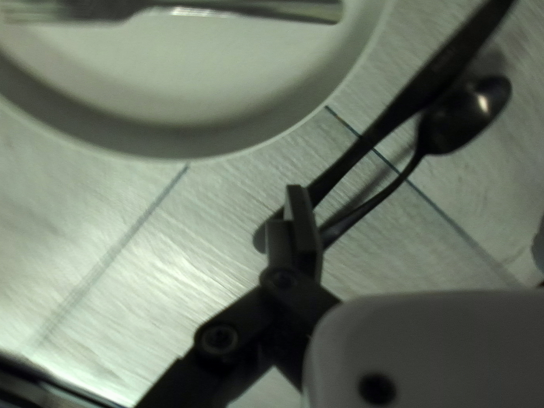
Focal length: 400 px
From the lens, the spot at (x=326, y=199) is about 29.4 centimetres away.
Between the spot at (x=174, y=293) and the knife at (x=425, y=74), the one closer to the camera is the knife at (x=425, y=74).
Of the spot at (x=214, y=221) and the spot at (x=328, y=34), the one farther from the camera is the spot at (x=214, y=221).
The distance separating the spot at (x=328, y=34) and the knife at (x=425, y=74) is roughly 7.1 centimetres.
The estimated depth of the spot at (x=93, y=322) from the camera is 31.3 centimetres.
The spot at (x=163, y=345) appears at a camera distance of 33.4 centimetres.
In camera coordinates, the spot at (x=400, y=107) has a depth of 26.9 centimetres.
